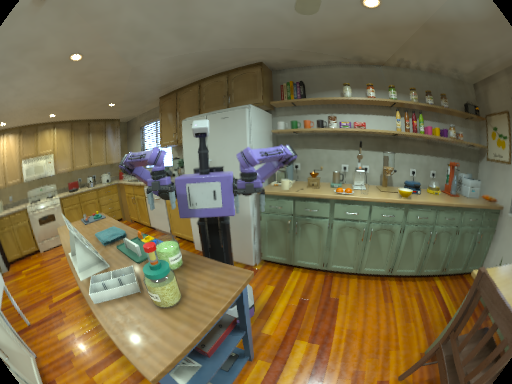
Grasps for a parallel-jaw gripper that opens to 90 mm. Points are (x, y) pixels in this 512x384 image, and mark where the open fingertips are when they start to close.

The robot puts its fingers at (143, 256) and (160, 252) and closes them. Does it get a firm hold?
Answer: Yes

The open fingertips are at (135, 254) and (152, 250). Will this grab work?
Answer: No

